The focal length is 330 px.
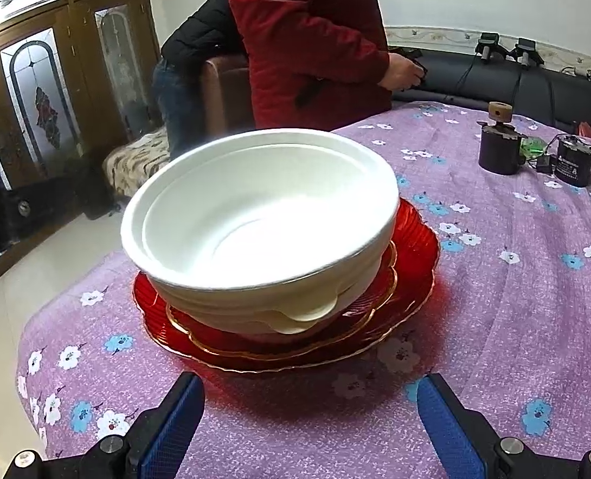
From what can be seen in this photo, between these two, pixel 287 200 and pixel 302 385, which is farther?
pixel 287 200

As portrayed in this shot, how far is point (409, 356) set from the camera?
18.4 centimetres

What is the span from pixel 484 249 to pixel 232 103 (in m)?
1.256

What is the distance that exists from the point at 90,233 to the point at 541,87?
2893mm

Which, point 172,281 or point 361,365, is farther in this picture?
point 361,365

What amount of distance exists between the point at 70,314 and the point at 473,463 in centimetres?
31.2

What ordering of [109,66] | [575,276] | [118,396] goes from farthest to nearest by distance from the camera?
[109,66]
[575,276]
[118,396]

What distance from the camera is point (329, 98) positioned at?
654 millimetres

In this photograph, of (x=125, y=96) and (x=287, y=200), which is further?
(x=125, y=96)

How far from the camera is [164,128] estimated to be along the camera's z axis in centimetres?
263.8

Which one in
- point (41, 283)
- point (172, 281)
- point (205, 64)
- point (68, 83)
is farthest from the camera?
point (68, 83)

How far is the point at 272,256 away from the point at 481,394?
0.154 m

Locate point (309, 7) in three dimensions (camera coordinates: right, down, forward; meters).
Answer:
(0.021, -0.469, 0.550)

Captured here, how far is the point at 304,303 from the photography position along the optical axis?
0.128 meters

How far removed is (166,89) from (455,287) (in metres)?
1.396

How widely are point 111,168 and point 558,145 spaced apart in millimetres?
2663

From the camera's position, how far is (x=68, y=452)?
14.1cm

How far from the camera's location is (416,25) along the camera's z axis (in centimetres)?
144.5

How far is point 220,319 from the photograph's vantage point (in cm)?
14.0

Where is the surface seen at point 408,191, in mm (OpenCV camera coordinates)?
(124, -55, 353)

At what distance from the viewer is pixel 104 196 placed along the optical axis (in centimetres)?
241.2

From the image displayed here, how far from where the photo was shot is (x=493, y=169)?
0.382m

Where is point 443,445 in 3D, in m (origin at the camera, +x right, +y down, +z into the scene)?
(0.044, 0.060, 0.077)
